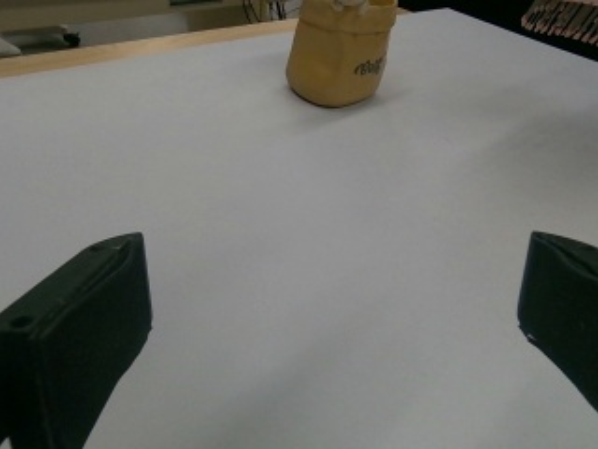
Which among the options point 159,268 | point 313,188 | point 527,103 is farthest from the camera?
point 527,103

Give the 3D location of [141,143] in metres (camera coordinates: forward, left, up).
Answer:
(0.271, 0.106, 0.055)

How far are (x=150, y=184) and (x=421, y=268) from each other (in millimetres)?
162

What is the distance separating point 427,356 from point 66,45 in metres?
2.157

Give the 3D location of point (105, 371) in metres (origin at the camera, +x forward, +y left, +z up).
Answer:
(0.072, 0.035, -0.026)

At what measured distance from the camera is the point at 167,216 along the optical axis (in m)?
0.222

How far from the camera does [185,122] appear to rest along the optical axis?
0.976 ft

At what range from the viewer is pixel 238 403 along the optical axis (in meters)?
0.152

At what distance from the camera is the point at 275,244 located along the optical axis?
8.48 inches

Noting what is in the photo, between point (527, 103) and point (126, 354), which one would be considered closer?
point (126, 354)

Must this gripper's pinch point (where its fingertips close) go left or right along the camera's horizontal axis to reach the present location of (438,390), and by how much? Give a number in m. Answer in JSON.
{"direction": "right", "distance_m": 0.049}

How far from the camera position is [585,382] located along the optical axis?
0.248ft

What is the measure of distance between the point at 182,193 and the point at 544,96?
37.9 centimetres

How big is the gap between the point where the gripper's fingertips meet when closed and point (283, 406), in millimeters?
74

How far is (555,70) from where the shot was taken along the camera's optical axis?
1.552 feet

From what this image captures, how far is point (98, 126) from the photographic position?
0.920ft

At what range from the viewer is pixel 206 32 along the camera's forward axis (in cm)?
50.0

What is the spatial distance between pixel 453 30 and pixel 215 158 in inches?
17.51

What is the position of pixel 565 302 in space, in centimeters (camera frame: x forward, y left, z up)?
(7.9, -5.2, -1.5)

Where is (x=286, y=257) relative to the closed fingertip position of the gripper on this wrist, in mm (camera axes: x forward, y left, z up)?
(96, 14, -9)

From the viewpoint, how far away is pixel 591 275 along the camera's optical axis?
0.243ft

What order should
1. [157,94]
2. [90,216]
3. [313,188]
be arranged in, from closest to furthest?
[90,216] < [313,188] < [157,94]

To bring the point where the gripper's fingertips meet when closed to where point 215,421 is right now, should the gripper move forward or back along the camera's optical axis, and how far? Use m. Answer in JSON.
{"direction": "forward", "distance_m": 0.032}

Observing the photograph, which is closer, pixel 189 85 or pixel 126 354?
pixel 126 354

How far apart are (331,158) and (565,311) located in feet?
0.704

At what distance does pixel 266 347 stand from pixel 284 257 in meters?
0.053

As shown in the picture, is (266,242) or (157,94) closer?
(266,242)
